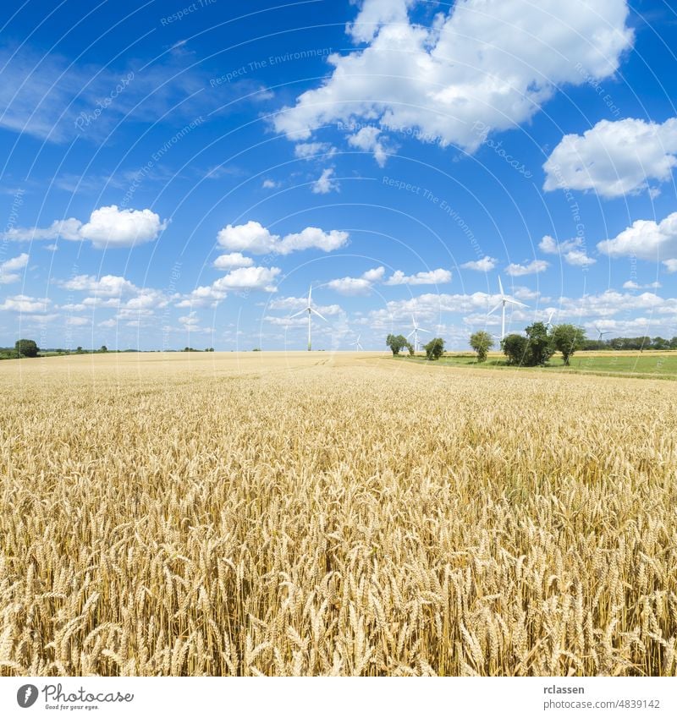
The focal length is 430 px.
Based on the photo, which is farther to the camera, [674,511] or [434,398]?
[434,398]

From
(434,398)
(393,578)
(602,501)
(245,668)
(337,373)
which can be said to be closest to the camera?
(245,668)

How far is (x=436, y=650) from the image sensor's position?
2266mm

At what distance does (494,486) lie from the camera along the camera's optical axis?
4.96m

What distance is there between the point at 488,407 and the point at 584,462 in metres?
6.47

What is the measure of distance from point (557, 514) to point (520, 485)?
1236 millimetres

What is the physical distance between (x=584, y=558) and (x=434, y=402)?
35.0 ft

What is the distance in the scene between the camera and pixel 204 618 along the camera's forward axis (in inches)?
91.7

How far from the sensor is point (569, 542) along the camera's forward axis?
3465 millimetres

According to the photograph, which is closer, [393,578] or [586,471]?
[393,578]

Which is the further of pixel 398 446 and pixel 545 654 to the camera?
pixel 398 446

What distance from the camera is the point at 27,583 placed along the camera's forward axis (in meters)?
2.36

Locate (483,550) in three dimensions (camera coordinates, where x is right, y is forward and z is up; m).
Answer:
(0.86, 2.55, -1.13)

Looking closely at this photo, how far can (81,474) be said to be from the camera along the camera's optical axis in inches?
195

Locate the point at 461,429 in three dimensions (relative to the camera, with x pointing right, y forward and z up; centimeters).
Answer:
(233, 818, -133)

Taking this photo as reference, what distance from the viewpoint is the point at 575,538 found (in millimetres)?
3471

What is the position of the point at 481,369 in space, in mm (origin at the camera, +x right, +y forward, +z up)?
(24238, 73438, -1726)

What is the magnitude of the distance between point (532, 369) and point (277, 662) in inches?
3119

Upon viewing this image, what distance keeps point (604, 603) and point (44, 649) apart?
9.97 feet

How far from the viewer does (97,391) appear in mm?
20297

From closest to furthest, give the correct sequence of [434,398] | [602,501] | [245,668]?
[245,668] < [602,501] < [434,398]

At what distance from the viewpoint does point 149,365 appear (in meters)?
75.0

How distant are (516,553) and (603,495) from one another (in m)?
1.83
